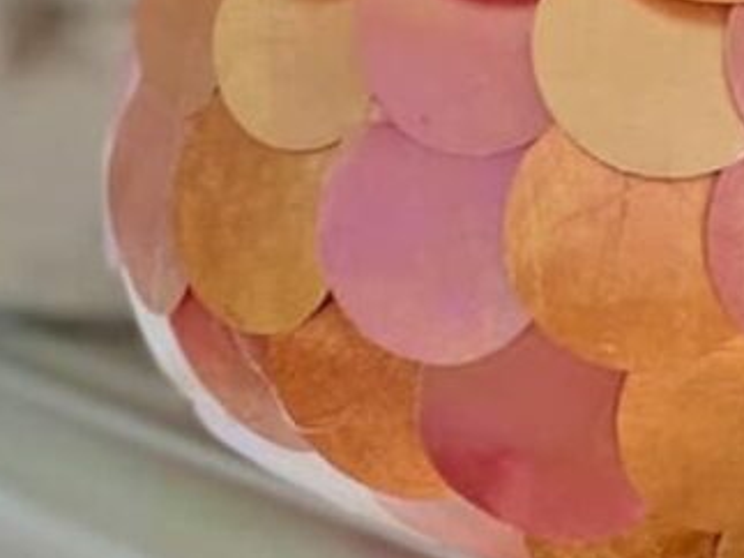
The estimated depth of the decorative pumpkin from the camera is 59.5 centimetres.
The direct distance between the metallic paper scale at <420, 247> and pixel <153, 139> works out to 6.9 centimetres.
In this image, the depth of the metallic paper scale at <420, 247> is roughly 60.7 centimetres.
